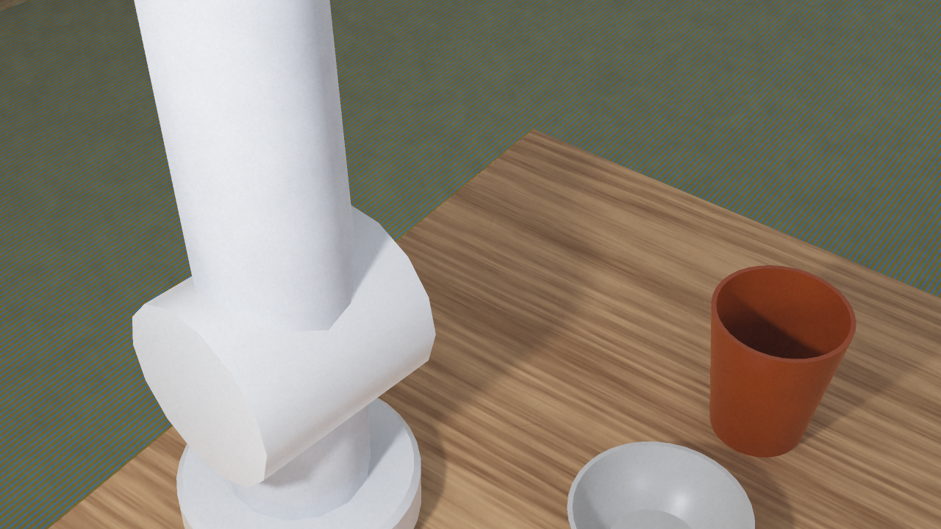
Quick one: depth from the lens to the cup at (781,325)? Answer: Around 0.80 m.
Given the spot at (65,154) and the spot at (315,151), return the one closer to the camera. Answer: The closer one is the spot at (315,151).
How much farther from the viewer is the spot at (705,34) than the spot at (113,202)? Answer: Depth difference is 0.51 m.
